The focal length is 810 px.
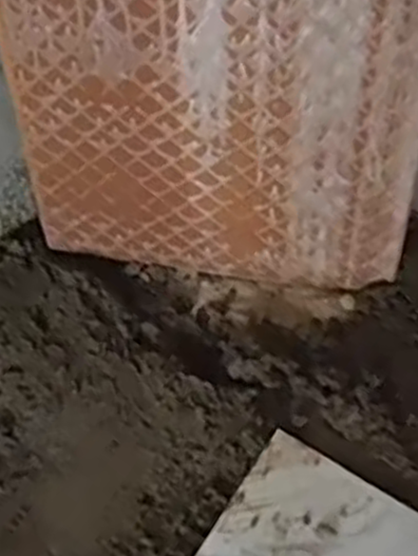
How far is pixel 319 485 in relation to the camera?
2.139ft

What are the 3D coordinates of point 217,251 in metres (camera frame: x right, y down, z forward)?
(0.009, -0.026, 0.773)

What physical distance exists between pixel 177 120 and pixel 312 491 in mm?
311

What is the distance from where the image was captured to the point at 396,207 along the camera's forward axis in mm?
681

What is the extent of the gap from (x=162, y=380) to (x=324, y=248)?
18.5cm

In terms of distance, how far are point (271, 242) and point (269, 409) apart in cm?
15.2

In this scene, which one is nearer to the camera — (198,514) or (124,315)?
(198,514)

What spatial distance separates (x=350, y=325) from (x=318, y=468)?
0.142m

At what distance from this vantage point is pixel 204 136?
2.167 feet

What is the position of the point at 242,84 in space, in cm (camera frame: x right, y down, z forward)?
(2.5, -14.7, 60.7)

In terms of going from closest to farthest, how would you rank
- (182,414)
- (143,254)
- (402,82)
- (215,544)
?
1. (402,82)
2. (215,544)
3. (182,414)
4. (143,254)

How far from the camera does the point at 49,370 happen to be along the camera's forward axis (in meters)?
0.738

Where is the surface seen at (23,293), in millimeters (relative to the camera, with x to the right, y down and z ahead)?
(-174, 14, 784)

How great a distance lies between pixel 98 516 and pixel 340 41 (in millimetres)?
411

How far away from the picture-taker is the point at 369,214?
27.11 inches

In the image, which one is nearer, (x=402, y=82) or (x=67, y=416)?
(x=402, y=82)

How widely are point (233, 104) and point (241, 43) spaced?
59 mm

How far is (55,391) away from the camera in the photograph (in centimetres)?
72.9

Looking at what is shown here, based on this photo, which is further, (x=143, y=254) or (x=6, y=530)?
(x=143, y=254)

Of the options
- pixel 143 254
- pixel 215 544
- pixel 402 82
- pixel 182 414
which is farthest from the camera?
pixel 143 254

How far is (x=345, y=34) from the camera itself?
0.550m

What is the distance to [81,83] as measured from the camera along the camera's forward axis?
25.33 inches

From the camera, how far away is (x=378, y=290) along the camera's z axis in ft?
2.446
